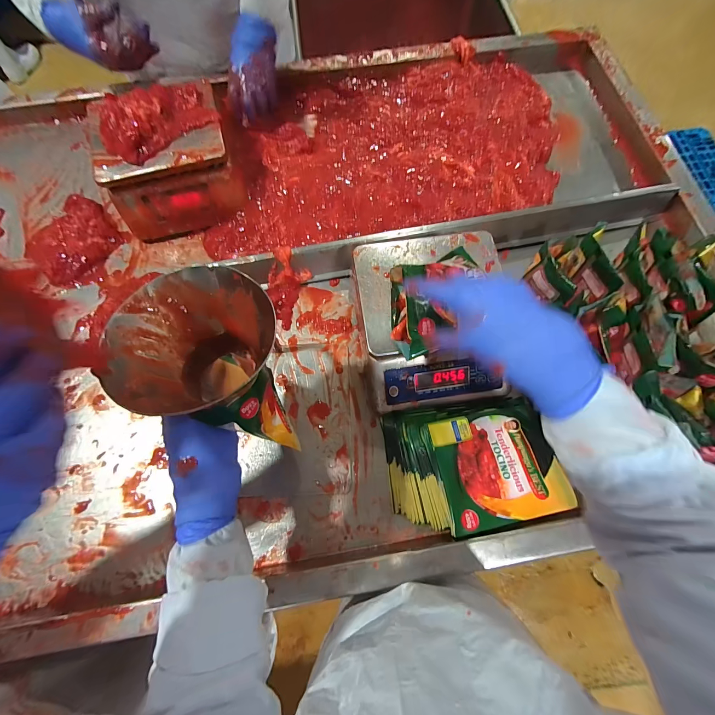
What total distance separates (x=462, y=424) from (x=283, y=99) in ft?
2.61

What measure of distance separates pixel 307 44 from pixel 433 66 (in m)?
0.85

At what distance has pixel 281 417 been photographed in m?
0.44

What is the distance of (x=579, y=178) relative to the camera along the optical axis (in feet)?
2.23

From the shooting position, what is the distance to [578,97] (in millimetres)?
745

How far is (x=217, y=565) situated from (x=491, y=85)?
1.03 meters

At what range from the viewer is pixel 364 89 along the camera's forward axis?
722 mm

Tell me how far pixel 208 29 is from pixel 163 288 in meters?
0.71

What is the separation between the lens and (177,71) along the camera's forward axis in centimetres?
70.6

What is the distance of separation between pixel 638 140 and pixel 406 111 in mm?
508

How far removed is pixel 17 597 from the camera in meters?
0.43

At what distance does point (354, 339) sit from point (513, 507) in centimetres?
35.5

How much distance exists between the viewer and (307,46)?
4.095ft

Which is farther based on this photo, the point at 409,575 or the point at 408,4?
the point at 408,4

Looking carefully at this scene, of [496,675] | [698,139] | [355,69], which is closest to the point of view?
[496,675]

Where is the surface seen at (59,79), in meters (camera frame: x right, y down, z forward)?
(-1.384, -1.293, 1.455)

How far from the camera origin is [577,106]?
74.1cm

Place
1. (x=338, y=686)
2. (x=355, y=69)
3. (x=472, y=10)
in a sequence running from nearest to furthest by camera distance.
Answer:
(x=338, y=686), (x=355, y=69), (x=472, y=10)

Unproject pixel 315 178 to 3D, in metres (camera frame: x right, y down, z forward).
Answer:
(-0.087, -0.373, 0.652)

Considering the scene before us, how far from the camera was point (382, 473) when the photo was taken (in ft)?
1.60

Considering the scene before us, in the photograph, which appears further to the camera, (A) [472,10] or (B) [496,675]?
(A) [472,10]

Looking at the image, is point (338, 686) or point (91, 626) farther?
point (91, 626)

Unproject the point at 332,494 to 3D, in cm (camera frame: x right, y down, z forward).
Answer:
(-3.8, 20.9, 47.7)
